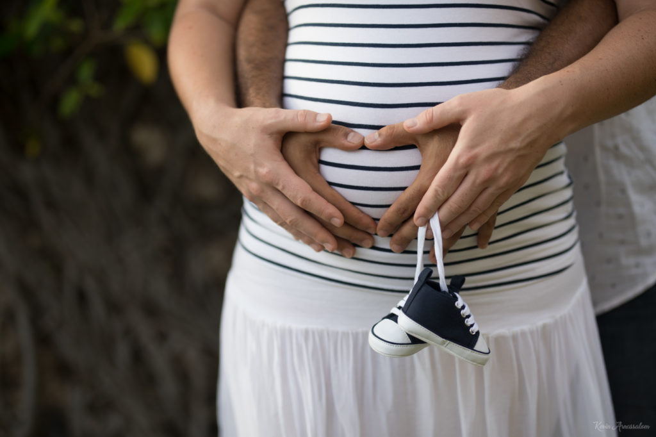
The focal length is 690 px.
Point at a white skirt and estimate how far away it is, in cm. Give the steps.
Position in the image: (421, 390)
Edge pixels: (221, 354), (605, 371)
Apparent size = √((605 - 221)² + (371 - 354)²) = 384 px
Physical size ≈ 36.0 cm
Distance = focal length · physical size / apparent size = 690 · 36.0 / 384 = 64.7 cm
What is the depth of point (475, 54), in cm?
59.8
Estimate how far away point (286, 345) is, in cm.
65.7
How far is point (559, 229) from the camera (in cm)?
64.6
